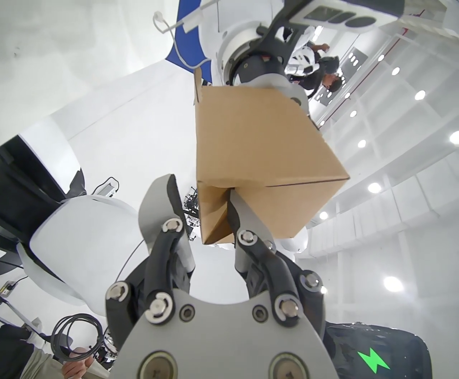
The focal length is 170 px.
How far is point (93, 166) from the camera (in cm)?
135.1
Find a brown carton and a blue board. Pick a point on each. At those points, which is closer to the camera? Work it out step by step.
Brown carton: at (259, 145), depth ~ 9.9 cm
Blue board: at (188, 45), depth ~ 93.0 cm
Depths: 9.9 < 93.0
Closer: brown carton
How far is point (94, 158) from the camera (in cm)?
131.7
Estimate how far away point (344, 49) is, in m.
6.018
